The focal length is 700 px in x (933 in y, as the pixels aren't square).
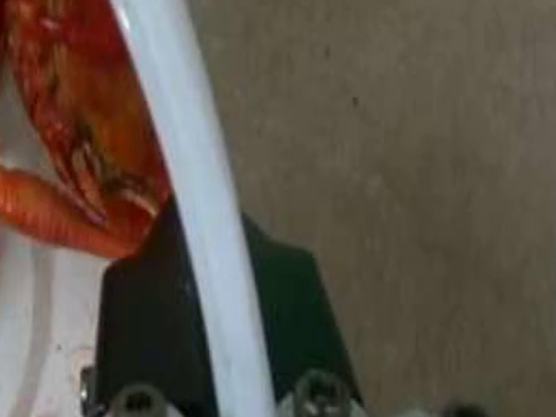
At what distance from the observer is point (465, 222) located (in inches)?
28.18

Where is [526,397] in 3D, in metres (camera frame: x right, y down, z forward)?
(0.227, 0.132, 0.719)

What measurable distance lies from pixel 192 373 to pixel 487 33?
0.65 meters

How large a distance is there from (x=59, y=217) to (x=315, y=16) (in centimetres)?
60.5

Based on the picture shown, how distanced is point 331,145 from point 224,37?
14.1cm

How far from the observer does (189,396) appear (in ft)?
0.33

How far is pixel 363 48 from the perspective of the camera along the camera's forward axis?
0.72 m

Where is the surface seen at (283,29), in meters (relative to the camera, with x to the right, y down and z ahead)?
(0.002, -0.139, 0.736)

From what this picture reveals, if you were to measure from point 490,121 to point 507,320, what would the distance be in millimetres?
142

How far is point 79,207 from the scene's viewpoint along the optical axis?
0.15 metres

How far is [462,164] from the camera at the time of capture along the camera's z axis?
0.71 metres

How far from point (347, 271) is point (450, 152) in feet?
0.43

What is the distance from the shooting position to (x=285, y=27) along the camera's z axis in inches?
28.95

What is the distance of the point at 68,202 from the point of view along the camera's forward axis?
148 mm

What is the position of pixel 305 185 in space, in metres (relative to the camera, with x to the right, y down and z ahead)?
(0.025, -0.018, 0.742)

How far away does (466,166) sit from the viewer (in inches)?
28.01

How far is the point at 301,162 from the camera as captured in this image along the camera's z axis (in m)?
0.74
